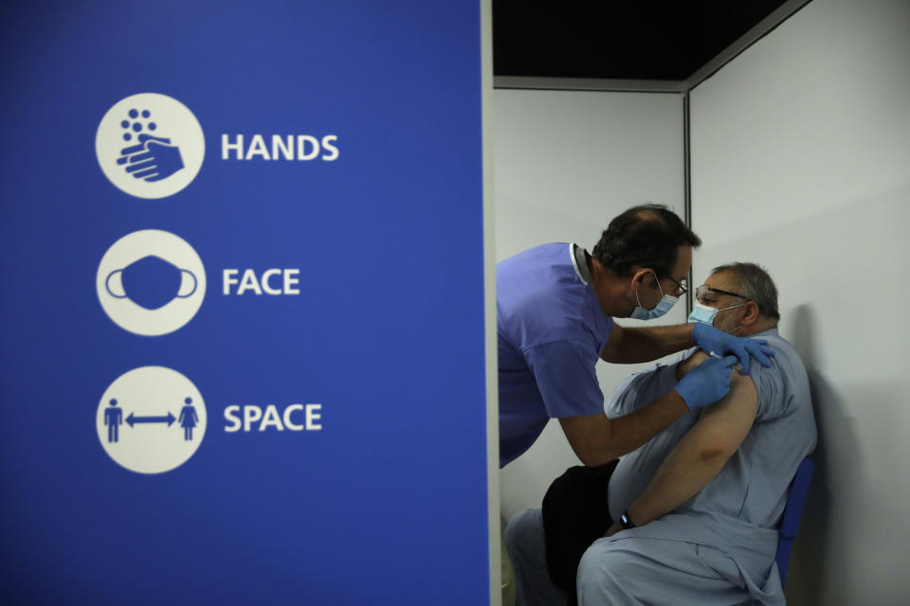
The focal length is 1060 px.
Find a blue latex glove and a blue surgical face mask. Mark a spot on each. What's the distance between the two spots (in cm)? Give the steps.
Blue latex glove: at (731, 346), depth: about 250.0 cm
Blue surgical face mask: at (708, 313), depth: about 271.7 cm
Gap across the image: about 7.4 cm
Depth gap = 271.7 - 250.0 = 21.7 cm
Distance = sqrt(gap across the image^2 + depth gap^2) = sqrt(7.4^2 + 21.7^2) = 22.9 cm
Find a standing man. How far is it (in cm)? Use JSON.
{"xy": [587, 331], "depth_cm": 232.2}
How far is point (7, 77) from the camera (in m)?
1.66
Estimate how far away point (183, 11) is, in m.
1.67
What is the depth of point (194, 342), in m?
1.67
